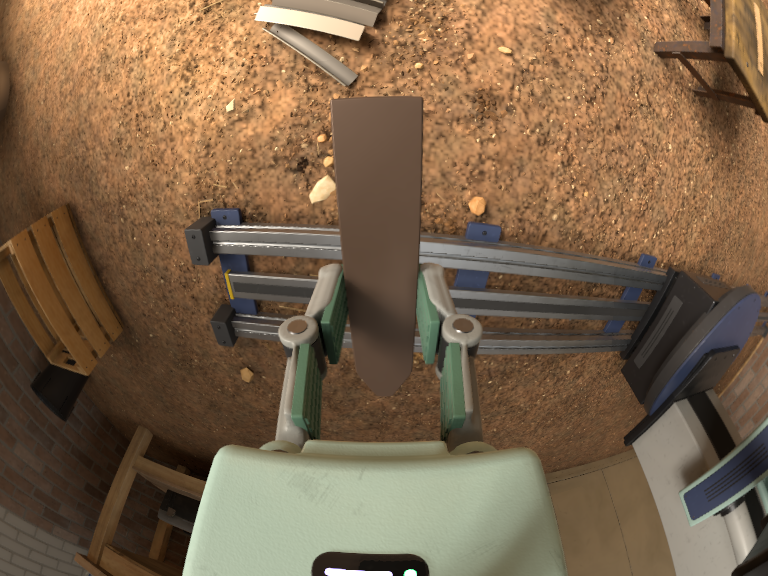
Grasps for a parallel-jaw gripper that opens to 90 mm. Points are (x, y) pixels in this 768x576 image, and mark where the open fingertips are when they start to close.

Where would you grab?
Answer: [[304, 37], [315, 11]]

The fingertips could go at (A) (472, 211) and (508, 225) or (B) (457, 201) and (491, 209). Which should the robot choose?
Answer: B

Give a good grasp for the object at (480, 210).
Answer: [[468, 191], [477, 217]]

